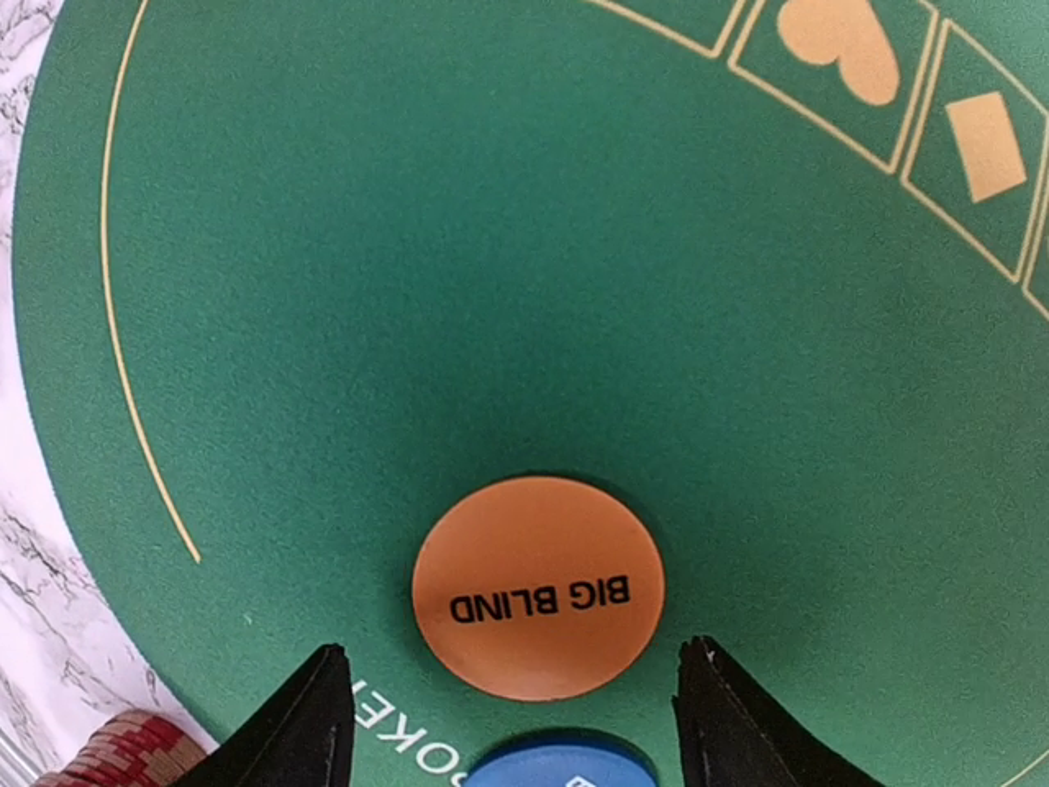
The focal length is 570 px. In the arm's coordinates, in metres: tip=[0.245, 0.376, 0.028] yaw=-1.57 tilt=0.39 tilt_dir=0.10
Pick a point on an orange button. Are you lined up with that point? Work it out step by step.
Orange button: pixel (536, 586)
Where the gripper would land: (519, 646)
Gap right in the picture ≈ 0.003 m
Gap up in the picture ≈ 0.013 m
Picture right, in the arm's axes = (cos(yaw), sin(yaw)) = (cos(-1.57), sin(-1.57)) = (0.001, -1.000)
Picture up, in the arm's axes = (-sin(yaw), cos(yaw)) = (1.000, 0.001)
Move = gap right * picture right + gap up * picture up = 0.003 * (0.001, -1.000) + 0.013 * (1.000, 0.001) = (0.013, -0.003) m
Target = tip + move = (0.245, 0.376) + (0.013, -0.003) = (0.258, 0.373) m
Length of the move = sqrt(0.013^2 + (-0.003)^2) = 0.013 m
Lined up (within 0.02 m)? 0.013 < 0.02, so yes
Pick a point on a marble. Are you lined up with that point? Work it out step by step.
Marble: pixel (74, 671)
Where the gripper would land: (519, 646)
Gap right in the picture ≈ -0.132 m
Gap up in the picture ≈ -0.032 m
Picture right, in the arm's axes = (cos(yaw), sin(yaw)) = (cos(-1.57), sin(-1.57)) = (0.001, -1.000)
Picture up, in the arm's axes = (-sin(yaw), cos(yaw)) = (1.000, 0.001)
Move = gap right * picture right + gap up * picture up = -0.132 * (0.001, -1.000) + (-0.032) * (1.000, 0.001) = (-0.032, 0.132) m
Target = tip + move = (0.245, 0.376) + (-0.032, 0.132) = (0.213, 0.508) m
Length of the move = sqrt((-0.032)^2 + 0.132^2) = 0.136 m
Lined up (within 0.02 m)? 0.136 >= 0.02, so no
